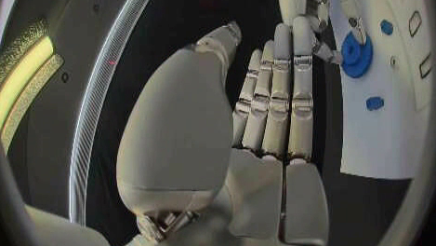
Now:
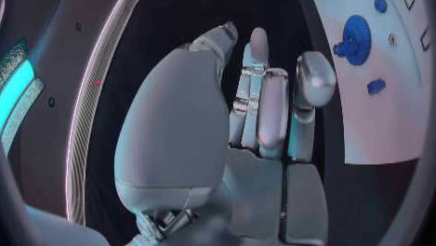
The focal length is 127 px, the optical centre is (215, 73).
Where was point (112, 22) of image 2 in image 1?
[128, 7]
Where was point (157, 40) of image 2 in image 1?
[172, 29]
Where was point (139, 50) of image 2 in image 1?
[154, 37]
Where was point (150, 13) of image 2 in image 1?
[166, 2]
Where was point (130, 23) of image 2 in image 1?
[146, 10]
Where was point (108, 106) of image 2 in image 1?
[119, 87]
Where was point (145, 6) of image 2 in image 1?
out of view
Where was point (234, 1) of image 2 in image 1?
out of view
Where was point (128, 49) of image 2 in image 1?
[143, 35]
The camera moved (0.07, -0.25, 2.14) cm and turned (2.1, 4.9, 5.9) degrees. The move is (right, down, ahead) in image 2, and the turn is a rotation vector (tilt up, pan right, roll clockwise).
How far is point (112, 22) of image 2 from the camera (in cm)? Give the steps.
In image 1: (128, 7)
Lens distortion: too large to triangulate
Estimated depth ≈ 99.9 cm
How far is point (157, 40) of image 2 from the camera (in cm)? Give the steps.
In image 1: (172, 29)
Lens distortion: too large to triangulate
Estimated depth ≈ 90.2 cm
